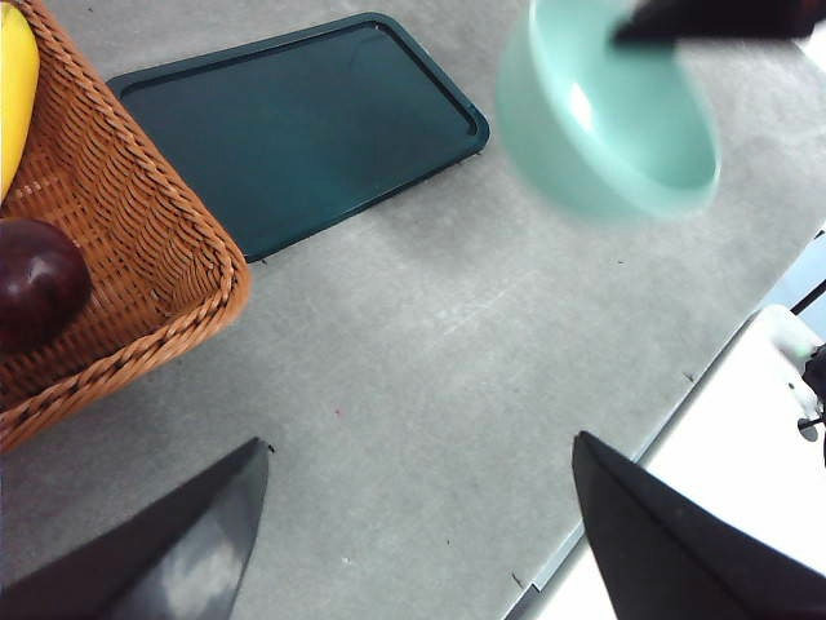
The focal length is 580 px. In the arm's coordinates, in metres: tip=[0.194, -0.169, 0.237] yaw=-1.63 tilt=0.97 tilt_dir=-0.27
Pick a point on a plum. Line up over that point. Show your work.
Plum: at (38, 283)
Where the gripper would land: (304, 599)
Error right in the picture ~ -0.139 m
Error up in the picture ~ 0.114 m
Picture right, in the arm's axes = (cos(yaw), sin(yaw)) = (cos(-1.63), sin(-1.63)) = (-0.059, -0.998)
Picture up, in the arm's axes = (-sin(yaw), cos(yaw)) = (0.998, -0.059)
Move = error right * picture right + error up * picture up = -0.139 * (-0.059, -0.998) + 0.114 * (0.998, -0.059) = (0.122, 0.132) m
Goal = tip + move = (0.194, -0.169) + (0.122, 0.132) = (0.316, -0.037) m
Length of the move = sqrt(0.122**2 + 0.132**2) = 0.180 m
Lined up before the move (within 0.02 m)? 0.180 >= 0.02, so no
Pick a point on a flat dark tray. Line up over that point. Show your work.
Flat dark tray: at (291, 123)
Where the gripper would land: (304, 599)
Error right in the picture ~ -0.046 m
Error up in the picture ~ 0.315 m
Picture right, in the arm's axes = (cos(yaw), sin(yaw)) = (cos(-1.63), sin(-1.63)) = (-0.059, -0.998)
Picture up, in the arm's axes = (-sin(yaw), cos(yaw)) = (0.998, -0.059)
Move = error right * picture right + error up * picture up = -0.046 * (-0.059, -0.998) + 0.315 * (0.998, -0.059) = (0.317, 0.027) m
Goal = tip + move = (0.194, -0.169) + (0.317, 0.027) = (0.511, -0.142) m
Length of the move = sqrt(0.317**2 + 0.027**2) = 0.318 m
Lined up before the move (within 0.02 m)? 0.318 >= 0.02, so no
